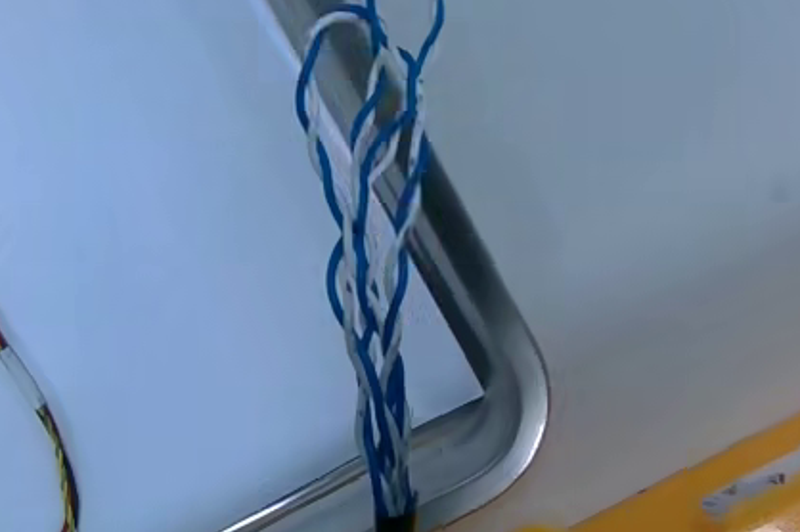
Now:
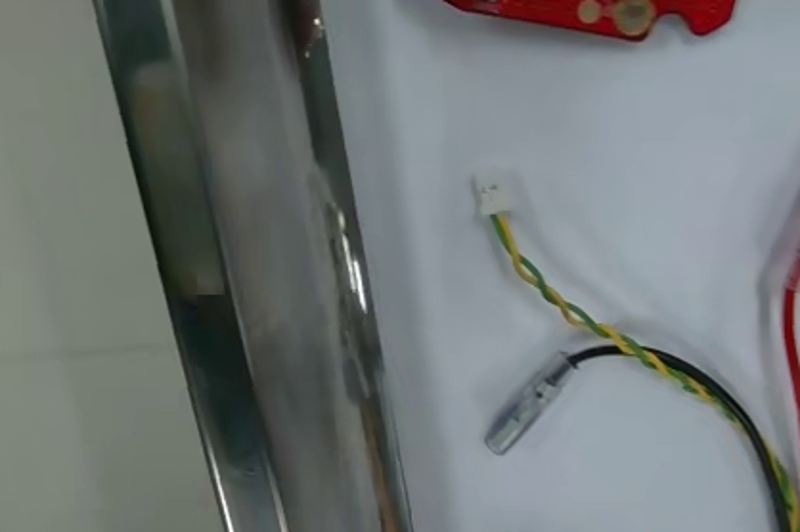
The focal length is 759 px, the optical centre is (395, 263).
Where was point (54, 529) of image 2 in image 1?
out of view
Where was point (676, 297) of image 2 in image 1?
out of view
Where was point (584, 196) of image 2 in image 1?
out of view
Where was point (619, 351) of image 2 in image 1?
out of view
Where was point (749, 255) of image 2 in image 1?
out of view
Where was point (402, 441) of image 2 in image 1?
out of view
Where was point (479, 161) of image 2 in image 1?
out of view
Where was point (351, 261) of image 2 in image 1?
out of view
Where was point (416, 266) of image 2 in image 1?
out of view
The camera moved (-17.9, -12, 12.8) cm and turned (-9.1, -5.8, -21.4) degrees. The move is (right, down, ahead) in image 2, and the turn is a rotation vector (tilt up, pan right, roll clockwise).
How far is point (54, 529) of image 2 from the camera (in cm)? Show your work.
In image 1: out of view, so can't triangulate
Estimated depth ≈ 16.8 cm
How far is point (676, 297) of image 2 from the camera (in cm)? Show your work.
In image 1: out of view, so can't triangulate
Estimated depth ≈ 13.1 cm
